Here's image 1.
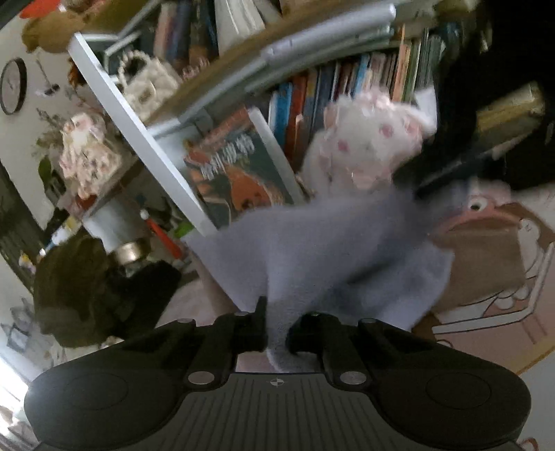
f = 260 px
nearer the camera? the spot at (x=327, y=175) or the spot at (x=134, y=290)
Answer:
the spot at (x=327, y=175)
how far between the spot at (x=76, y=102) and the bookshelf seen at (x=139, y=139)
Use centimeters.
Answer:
~49.3 centimetres
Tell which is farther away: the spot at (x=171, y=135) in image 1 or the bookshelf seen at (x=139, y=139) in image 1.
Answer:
the spot at (x=171, y=135) in image 1
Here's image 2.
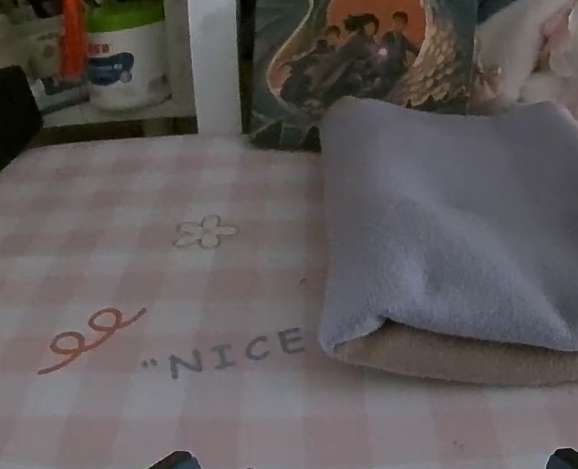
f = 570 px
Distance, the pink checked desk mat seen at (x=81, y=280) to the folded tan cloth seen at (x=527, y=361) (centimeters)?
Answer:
~23.9 centimetres
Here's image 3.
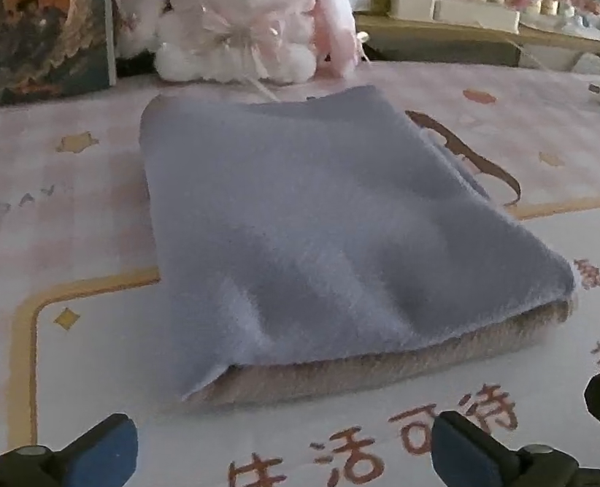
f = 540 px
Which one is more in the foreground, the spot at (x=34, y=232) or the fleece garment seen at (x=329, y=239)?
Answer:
the fleece garment seen at (x=329, y=239)
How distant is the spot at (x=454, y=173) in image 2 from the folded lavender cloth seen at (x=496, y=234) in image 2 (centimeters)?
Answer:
~6.1 centimetres
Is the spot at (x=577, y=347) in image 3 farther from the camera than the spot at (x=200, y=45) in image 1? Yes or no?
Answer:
no
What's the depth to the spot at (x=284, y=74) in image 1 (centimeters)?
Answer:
~36.6 centimetres
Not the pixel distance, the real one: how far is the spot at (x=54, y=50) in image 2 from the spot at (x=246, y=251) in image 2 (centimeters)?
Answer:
~41.9 centimetres
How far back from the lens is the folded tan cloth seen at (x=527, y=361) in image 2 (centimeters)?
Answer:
~22.1 centimetres
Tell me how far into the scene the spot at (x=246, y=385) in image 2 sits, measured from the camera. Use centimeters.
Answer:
~24.0 centimetres
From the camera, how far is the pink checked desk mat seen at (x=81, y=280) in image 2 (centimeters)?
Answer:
~31.3 centimetres
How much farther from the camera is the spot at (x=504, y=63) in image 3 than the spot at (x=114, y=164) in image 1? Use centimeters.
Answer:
24.8 centimetres
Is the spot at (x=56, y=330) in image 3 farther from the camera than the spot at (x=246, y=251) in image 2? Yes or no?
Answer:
no
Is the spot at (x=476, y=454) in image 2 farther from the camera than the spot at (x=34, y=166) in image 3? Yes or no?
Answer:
no
